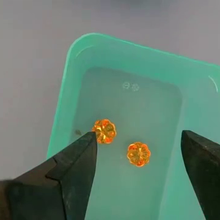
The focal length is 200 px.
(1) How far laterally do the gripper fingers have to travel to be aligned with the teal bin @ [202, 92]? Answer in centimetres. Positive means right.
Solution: 6.7
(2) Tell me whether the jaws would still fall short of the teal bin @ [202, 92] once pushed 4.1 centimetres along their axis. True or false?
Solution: True
